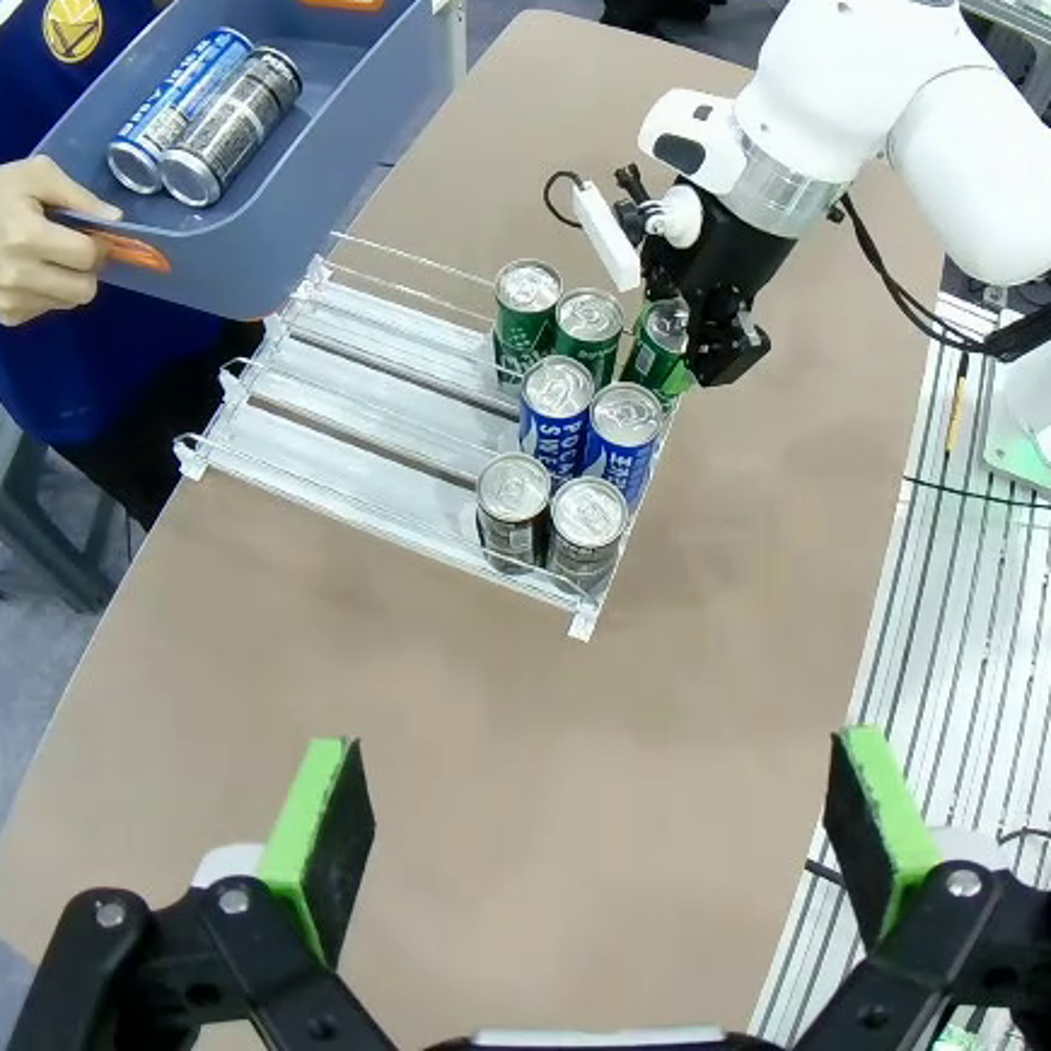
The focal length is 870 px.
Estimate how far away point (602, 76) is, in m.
0.974
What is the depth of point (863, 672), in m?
0.821
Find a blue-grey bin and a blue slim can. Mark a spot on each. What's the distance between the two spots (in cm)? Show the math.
Blue-grey bin: pixel (235, 254), depth: about 45.2 cm
Blue slim can: pixel (626, 411), depth: about 60.3 cm
Difference across the image: about 23.8 cm
Depth difference = 60.3 - 45.2 = 15.1 cm
Total distance = sqrt(difference across the image^2 + depth difference^2) = sqrt(23.8^2 + 15.1^2) = 28.2 cm
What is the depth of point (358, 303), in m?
0.789
